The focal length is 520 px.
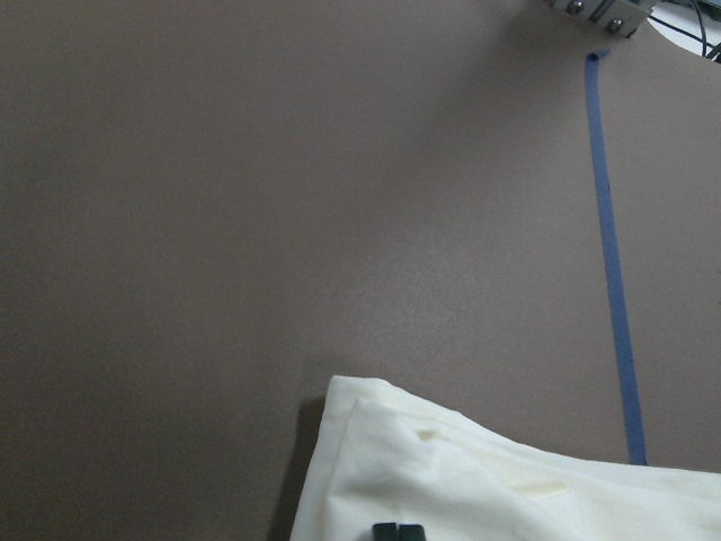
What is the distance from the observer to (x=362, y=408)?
18.7cm

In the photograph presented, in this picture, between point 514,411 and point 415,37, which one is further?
point 415,37

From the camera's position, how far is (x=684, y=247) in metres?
0.30

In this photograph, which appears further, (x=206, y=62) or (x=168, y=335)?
(x=206, y=62)

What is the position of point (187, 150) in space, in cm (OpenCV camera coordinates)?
(-7.3, -5.2, 22.0)

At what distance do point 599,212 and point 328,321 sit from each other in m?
0.17

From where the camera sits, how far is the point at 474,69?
302 mm

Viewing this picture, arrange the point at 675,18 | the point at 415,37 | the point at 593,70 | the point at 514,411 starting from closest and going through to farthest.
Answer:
the point at 514,411, the point at 415,37, the point at 593,70, the point at 675,18

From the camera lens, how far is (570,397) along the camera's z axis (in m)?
0.23

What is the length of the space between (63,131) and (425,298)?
0.527 ft

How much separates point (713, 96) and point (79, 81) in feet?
1.34

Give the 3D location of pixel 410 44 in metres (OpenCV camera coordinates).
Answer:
(0.028, -0.128, 0.293)

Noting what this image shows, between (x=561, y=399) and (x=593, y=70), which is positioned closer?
(x=561, y=399)

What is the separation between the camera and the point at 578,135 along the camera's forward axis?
1.008ft

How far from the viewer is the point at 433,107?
10.93 inches

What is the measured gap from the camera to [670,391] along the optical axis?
249mm

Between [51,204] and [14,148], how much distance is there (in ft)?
0.09

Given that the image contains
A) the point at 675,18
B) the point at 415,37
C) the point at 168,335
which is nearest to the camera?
the point at 168,335

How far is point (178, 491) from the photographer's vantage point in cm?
16.7

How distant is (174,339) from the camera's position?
18.6cm

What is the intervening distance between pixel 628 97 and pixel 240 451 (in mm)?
321

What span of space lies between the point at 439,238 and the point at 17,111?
181 millimetres

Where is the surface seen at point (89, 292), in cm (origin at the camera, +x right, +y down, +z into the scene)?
(-9.5, 0.7, 18.4)
